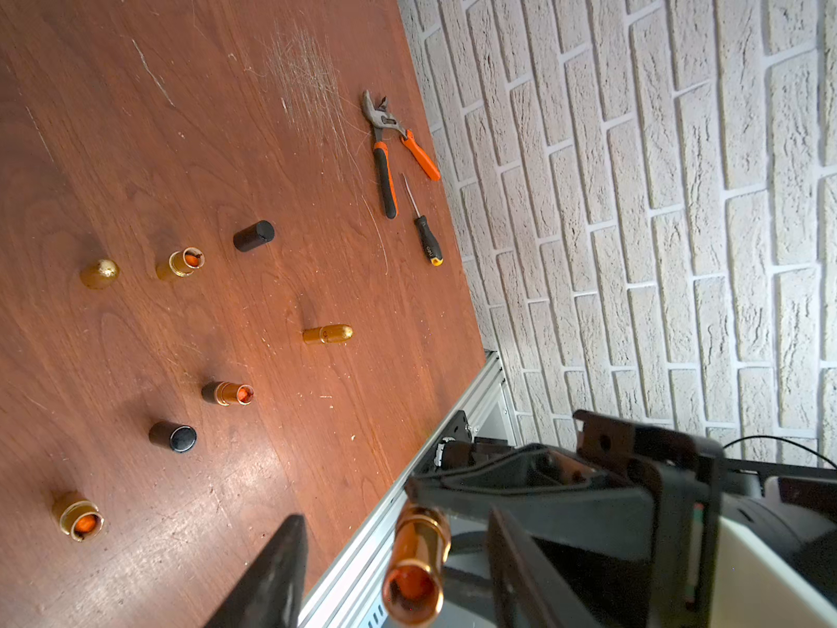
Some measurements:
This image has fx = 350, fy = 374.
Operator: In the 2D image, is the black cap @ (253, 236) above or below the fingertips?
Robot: Above
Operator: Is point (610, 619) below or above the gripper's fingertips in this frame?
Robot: Below
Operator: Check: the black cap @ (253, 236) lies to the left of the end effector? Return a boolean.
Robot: True
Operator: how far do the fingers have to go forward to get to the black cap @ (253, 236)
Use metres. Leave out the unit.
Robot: 0.285
